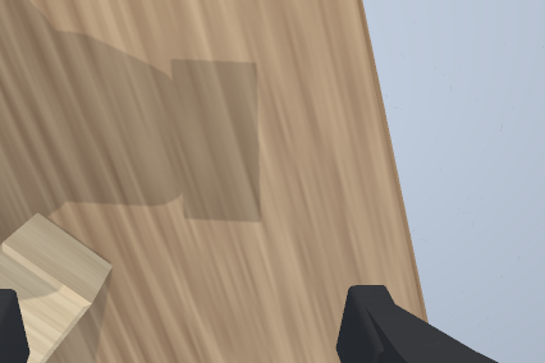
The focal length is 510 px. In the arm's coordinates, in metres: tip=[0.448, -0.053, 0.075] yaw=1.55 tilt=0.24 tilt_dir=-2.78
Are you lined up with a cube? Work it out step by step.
Cube: pixel (44, 283)
Going straight down, the gripper lands at: (200, 227)
Offset right in the image ≈ -0.041 m
Offset up in the image ≈ -0.007 m
Image right, in the arm's axes = (cos(yaw), sin(yaw)) = (cos(1.55), sin(1.55)) = (0.021, 1.000)
Image up, in the arm's axes = (-sin(yaw), cos(yaw)) = (-1.000, 0.021)
Move = offset right × image right + offset up × image up = -0.041 × (0.021, 1.000) + (-0.007) × (-1.000, 0.021) = (0.006, -0.041) m
Goal = tip + move = (0.448, -0.053) + (0.006, -0.041) = (0.454, -0.094) m
Distance to move = √(0.006² + (-0.041)²) = 0.041 m
Lined up (within 0.02 m)? 0.041 ≥ 0.02, so no
